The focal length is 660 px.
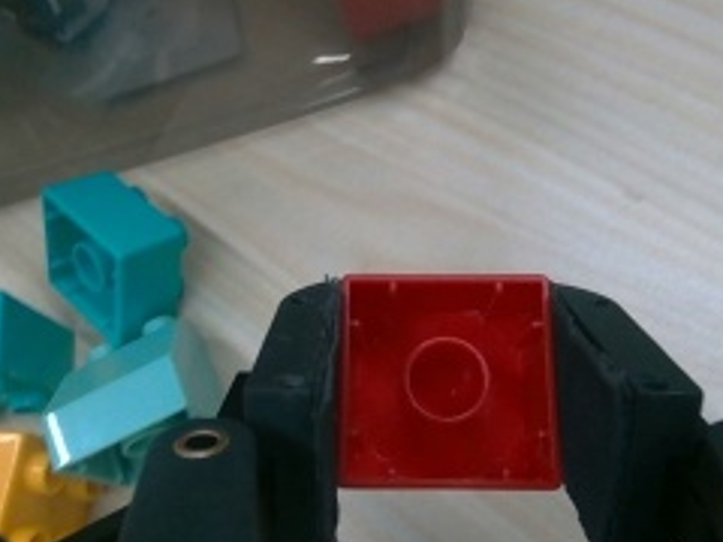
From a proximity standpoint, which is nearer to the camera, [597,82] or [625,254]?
[625,254]

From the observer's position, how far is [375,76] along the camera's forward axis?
19.4cm

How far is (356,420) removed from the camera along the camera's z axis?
0.094 metres

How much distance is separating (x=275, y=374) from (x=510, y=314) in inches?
1.60

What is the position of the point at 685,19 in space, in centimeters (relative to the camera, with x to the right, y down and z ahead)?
(9.9, -7.7, 19.8)

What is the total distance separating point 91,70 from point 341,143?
7.1cm

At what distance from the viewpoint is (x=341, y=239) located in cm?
18.6

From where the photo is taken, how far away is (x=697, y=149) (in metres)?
0.179

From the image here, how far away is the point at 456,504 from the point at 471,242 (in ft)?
0.226

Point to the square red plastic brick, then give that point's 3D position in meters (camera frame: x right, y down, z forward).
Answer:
[444, 383], at (0.012, 0.016, 0.094)

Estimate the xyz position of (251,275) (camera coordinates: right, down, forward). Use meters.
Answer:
(-0.031, 0.001, 0.186)

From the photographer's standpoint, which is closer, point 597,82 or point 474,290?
point 474,290

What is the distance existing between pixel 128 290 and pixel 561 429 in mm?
111

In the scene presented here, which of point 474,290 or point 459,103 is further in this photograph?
point 459,103

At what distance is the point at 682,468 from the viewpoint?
0.071 m

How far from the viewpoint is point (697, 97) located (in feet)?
0.610

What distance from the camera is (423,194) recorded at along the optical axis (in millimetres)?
187

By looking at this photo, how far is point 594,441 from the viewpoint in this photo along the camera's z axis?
77mm
